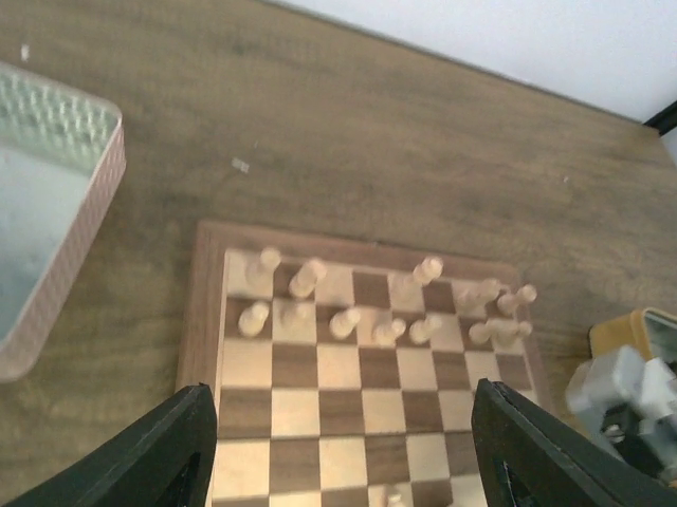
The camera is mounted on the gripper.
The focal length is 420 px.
the point at <408, 163> distance to camera:
0.44 m
the board at pixel <339, 412>/the point at <603, 229> closer to camera:
the board at pixel <339, 412>
extra depth of the point at <600, 264> over the point at <637, 451>:
0.34 m
the point at <607, 419> camera distance:
0.15 m
straight-line distance the point at <603, 229> to the board at pixel <339, 412>:
0.45 m
the point at <218, 377> camera range:
0.25 m
